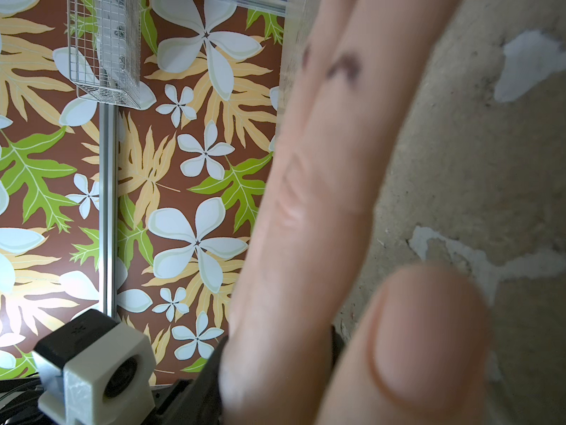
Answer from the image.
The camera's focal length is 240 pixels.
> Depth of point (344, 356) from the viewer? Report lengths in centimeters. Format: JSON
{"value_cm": 5.6}
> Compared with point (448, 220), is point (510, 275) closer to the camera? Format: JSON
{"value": true}
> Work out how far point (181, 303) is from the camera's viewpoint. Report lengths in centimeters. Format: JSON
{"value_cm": 68.9}
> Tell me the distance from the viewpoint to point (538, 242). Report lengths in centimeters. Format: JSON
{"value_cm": 7.6}
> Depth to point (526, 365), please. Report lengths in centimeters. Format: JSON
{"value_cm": 7.8}
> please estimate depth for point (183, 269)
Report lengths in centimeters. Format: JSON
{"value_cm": 67.6}
